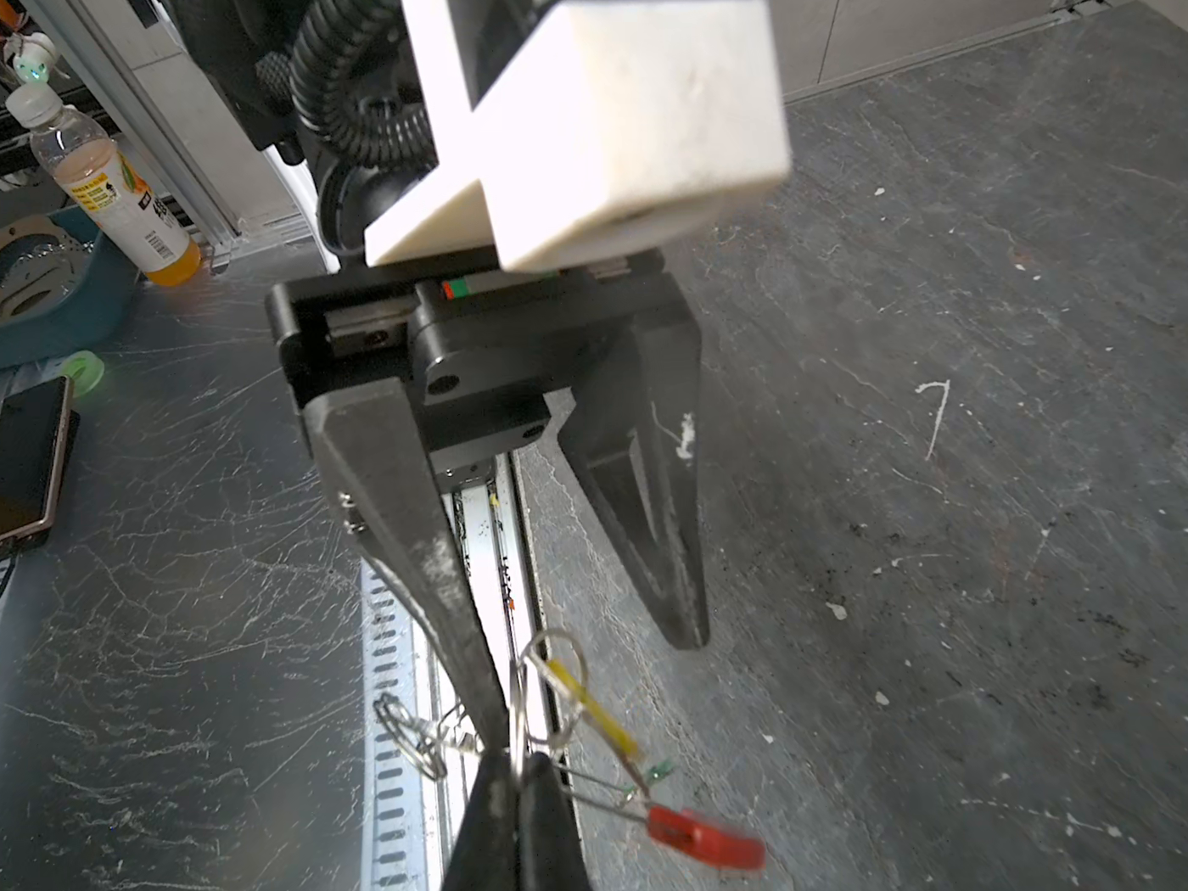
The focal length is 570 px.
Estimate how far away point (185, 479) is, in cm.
53.0
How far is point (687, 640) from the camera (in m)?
0.145
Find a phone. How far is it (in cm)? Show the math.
Pixel: (32, 430)
Opposite edges: (7, 549), (45, 382)
Apparent size = √((45 - 7)² + (549 - 382)²) = 171 px
Actual size ≈ 16.6 cm
Distance = focal length × actual size / apparent size = 570 × 16.6 / 171 = 55.3 cm
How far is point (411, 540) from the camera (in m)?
0.124
